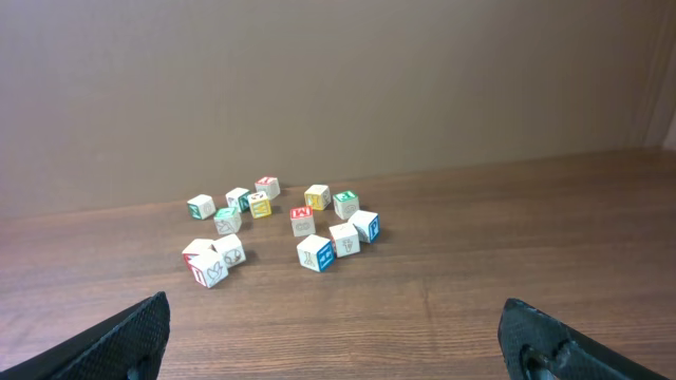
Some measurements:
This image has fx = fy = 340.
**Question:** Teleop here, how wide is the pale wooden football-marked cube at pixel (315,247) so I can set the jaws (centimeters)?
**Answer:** 4.7 centimeters

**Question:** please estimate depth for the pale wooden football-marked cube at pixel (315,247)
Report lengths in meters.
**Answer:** 0.404 meters

